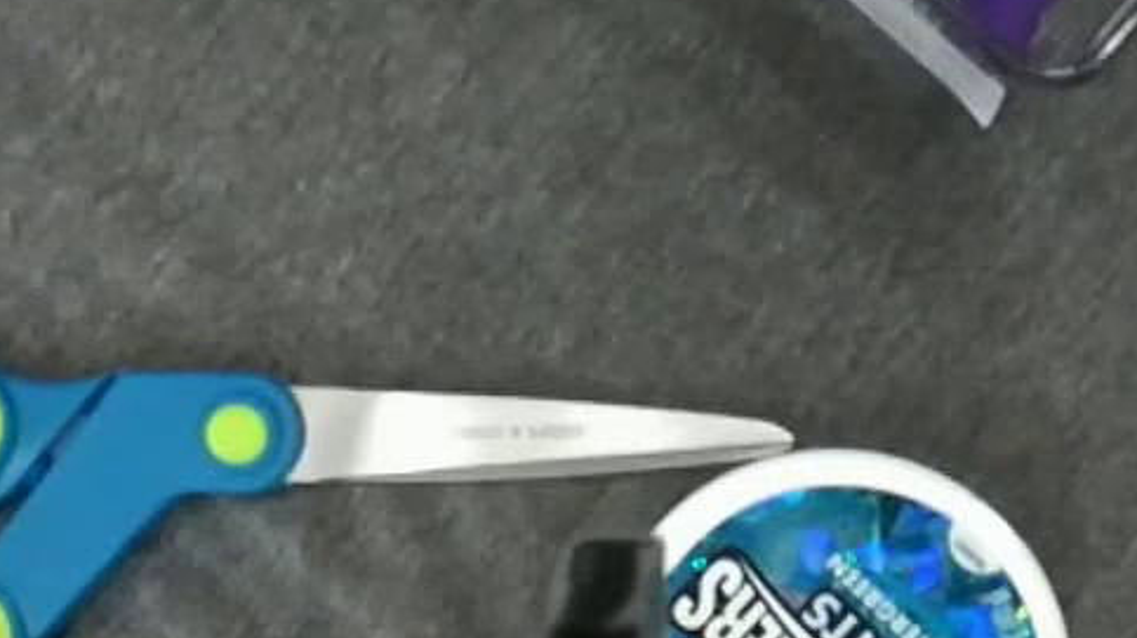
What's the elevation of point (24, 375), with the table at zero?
0.0 centimetres
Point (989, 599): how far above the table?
2.0 centimetres
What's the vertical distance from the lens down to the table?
29.9 centimetres
